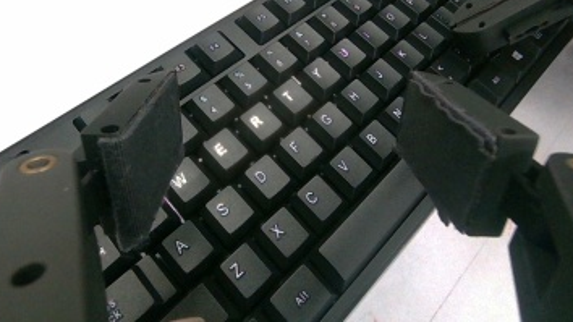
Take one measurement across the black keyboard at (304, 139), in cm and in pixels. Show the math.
True size ≈ 13.1 cm
Edges: (228, 14), (383, 270)
Size in the image = √((383 − 228)² + (270 − 14)²) = 299 px
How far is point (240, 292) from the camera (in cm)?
11.6
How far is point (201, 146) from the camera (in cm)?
13.9
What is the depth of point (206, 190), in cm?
13.0
